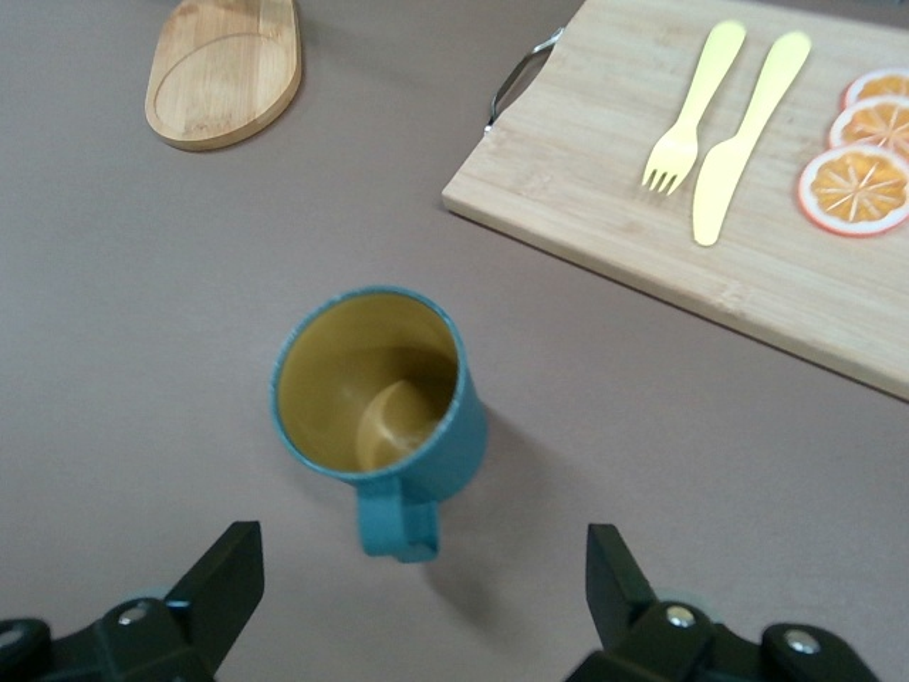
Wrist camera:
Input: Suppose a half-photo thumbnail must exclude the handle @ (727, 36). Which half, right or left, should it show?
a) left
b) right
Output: a) left
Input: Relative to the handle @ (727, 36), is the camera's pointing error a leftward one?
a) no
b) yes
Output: b) yes
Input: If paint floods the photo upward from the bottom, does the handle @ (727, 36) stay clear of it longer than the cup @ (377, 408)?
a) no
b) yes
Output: b) yes
